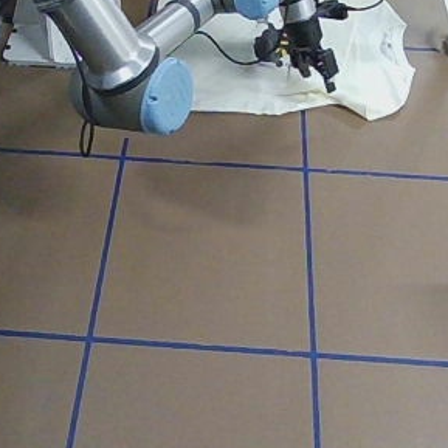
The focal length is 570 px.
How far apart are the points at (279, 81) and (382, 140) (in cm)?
27.8
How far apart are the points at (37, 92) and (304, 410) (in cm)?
91.3
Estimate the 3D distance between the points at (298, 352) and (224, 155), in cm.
45.2
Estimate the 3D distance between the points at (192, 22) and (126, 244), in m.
0.451
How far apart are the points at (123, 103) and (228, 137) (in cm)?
49.5
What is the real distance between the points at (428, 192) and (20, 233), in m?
0.845
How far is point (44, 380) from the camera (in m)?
0.980
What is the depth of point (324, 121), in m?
1.316
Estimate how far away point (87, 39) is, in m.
0.759
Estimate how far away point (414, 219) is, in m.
1.167
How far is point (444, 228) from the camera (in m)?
1.153
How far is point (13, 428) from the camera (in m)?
0.936
